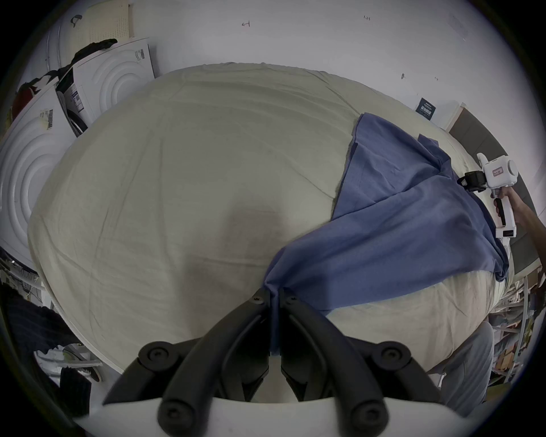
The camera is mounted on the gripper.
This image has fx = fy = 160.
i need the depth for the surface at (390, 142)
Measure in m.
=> Estimated at 0.221 m.
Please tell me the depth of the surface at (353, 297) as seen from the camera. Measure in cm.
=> Looks like 11.1 cm.
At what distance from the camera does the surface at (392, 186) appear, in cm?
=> The surface at (392, 186) sits about 17.0 cm away.
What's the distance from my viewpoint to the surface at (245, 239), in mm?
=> About 127 mm from the camera.
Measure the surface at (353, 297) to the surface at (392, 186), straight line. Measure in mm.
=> roughly 149 mm
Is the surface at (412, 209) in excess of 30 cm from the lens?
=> Nope.
